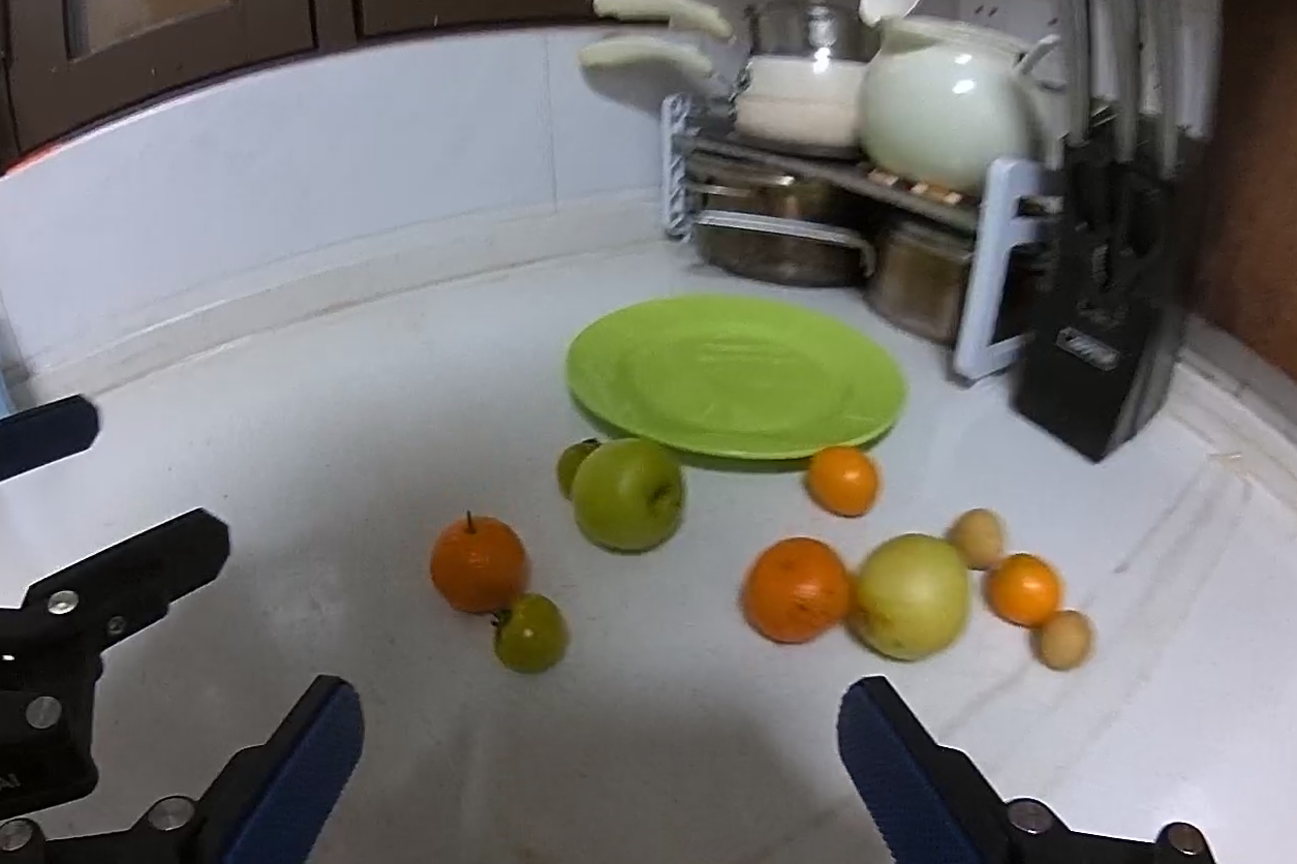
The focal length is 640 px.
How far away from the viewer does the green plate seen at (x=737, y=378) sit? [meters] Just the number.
0.412

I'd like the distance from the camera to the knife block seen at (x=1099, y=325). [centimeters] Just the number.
30.6

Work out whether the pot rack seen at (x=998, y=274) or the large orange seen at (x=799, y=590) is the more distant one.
pot rack

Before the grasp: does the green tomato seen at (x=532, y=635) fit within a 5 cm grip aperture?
yes

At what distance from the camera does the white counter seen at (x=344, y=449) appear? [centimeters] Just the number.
37.4

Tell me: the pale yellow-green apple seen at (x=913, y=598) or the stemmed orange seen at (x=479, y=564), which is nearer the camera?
pale yellow-green apple

